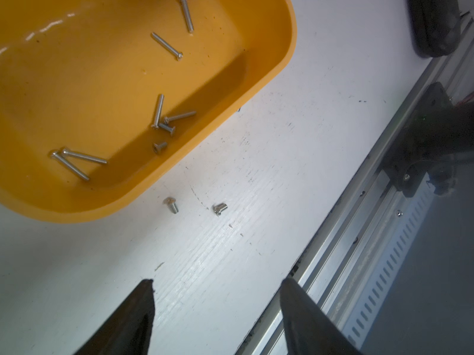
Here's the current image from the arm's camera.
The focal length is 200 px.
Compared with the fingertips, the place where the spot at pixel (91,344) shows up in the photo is lower.
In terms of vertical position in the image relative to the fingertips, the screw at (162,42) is further up.
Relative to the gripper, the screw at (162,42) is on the left.
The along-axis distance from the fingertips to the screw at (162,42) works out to 0.165 metres.
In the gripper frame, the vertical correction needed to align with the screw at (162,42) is 0.108 metres up.
